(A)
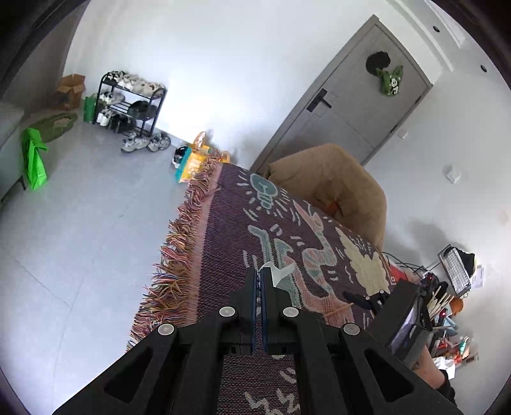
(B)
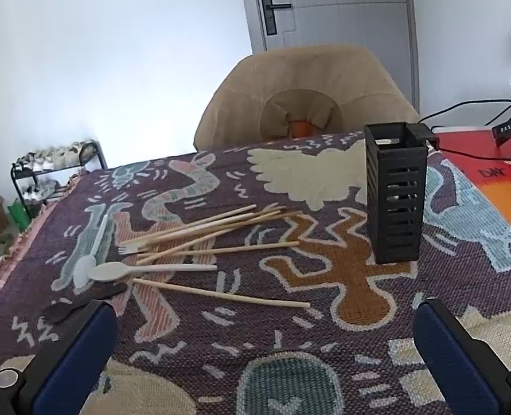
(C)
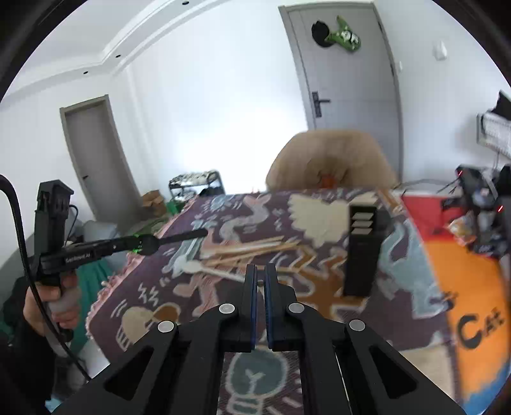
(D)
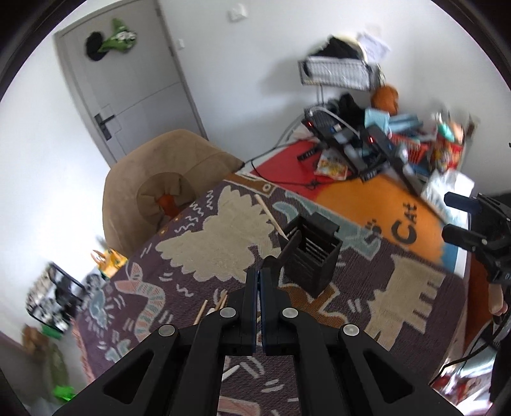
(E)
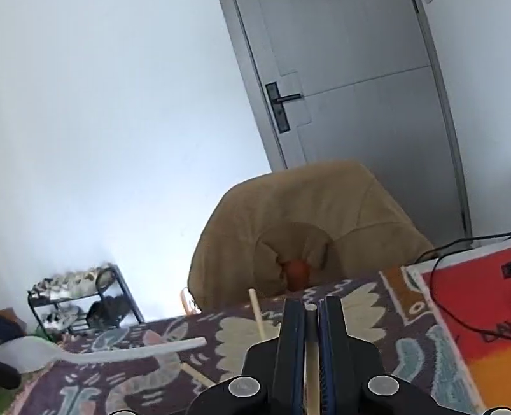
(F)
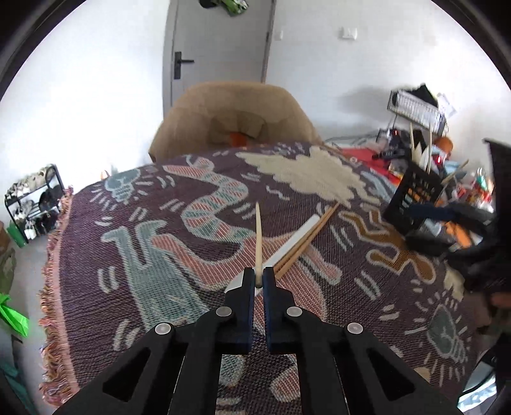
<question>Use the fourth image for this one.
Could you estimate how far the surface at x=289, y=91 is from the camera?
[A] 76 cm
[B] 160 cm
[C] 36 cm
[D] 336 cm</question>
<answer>A</answer>
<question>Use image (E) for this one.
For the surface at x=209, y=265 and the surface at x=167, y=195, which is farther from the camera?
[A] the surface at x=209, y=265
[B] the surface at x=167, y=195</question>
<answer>B</answer>
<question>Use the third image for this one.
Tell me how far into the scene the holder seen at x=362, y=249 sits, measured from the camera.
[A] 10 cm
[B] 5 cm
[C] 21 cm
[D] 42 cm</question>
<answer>C</answer>
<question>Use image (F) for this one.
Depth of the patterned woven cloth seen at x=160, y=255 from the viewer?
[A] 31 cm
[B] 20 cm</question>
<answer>B</answer>
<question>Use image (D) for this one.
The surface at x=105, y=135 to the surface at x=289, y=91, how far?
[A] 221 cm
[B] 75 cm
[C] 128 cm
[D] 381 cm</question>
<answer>C</answer>
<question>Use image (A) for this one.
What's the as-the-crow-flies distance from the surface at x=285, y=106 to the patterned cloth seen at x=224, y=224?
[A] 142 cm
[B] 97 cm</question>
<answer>A</answer>
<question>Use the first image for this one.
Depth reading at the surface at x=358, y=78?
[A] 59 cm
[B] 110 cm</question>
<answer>B</answer>
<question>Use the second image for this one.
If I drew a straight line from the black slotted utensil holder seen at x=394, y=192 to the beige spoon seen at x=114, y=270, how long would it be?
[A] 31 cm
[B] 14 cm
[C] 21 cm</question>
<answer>A</answer>
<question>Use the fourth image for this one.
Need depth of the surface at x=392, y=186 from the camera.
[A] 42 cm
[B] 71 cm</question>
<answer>A</answer>
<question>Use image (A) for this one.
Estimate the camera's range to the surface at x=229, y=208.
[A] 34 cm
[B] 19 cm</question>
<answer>A</answer>
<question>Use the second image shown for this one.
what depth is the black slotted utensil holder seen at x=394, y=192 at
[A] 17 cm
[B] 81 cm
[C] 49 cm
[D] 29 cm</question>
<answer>D</answer>
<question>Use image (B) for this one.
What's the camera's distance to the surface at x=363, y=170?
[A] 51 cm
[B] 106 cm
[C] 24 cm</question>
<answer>A</answer>
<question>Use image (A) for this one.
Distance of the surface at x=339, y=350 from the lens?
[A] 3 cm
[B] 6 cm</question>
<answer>B</answer>
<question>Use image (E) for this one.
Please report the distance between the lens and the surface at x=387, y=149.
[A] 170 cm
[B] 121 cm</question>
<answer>A</answer>
